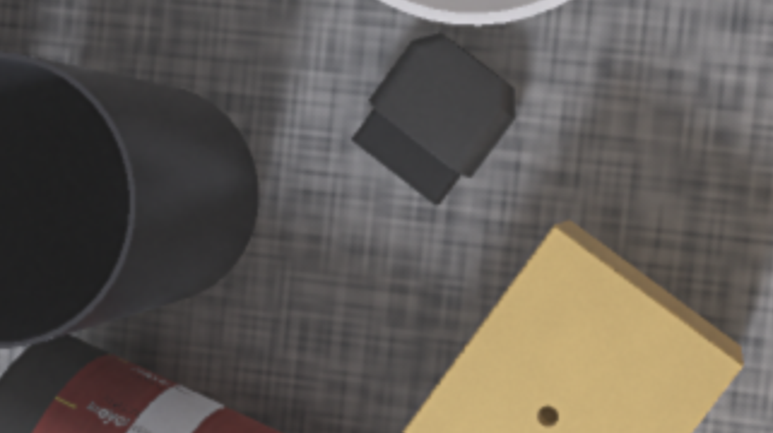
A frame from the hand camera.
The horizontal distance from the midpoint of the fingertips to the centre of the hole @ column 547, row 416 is 18 mm.
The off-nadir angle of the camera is 14 degrees.
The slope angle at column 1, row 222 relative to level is 89 degrees.
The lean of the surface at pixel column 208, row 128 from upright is 1 degree.
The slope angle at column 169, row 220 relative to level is 89 degrees.
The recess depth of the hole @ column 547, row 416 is 7 mm.
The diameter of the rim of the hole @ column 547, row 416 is 5 mm.
